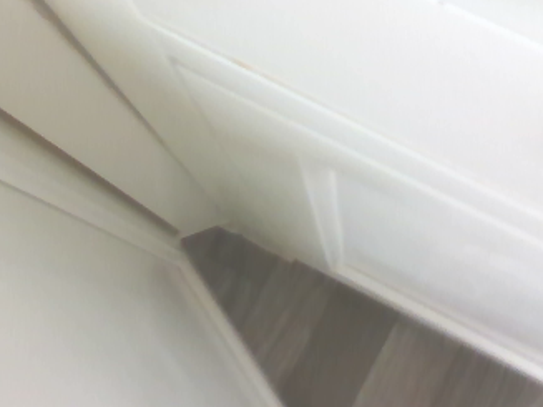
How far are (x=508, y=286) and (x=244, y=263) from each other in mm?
537

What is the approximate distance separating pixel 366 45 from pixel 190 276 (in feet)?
2.182

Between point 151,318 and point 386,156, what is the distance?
295 millimetres

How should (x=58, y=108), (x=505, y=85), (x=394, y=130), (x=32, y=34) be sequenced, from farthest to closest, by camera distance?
(x=58, y=108), (x=32, y=34), (x=394, y=130), (x=505, y=85)

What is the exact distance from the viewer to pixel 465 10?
0.186m

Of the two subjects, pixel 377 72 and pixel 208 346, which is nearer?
pixel 377 72

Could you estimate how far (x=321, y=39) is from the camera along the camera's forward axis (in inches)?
9.69

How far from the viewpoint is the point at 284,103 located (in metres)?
0.334

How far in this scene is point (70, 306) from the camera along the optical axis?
16.49 inches

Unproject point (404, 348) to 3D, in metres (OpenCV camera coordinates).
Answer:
(0.127, 0.138, 0.975)

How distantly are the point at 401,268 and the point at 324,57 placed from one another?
0.397m

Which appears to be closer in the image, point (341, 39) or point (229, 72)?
point (341, 39)

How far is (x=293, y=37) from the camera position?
257 millimetres

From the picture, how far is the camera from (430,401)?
966mm

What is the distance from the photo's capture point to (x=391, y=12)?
0.206 meters

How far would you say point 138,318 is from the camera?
55.5 cm

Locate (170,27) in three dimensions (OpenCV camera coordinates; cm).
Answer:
(-3.2, -5.5, 31.3)

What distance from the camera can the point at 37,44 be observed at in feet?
1.336

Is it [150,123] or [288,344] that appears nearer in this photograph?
[150,123]

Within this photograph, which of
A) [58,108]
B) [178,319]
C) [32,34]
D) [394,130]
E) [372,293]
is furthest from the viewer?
[372,293]

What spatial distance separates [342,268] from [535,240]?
0.504 m

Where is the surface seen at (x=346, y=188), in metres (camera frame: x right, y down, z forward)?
(0.032, -0.006, 0.436)

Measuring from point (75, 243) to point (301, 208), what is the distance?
0.451 feet
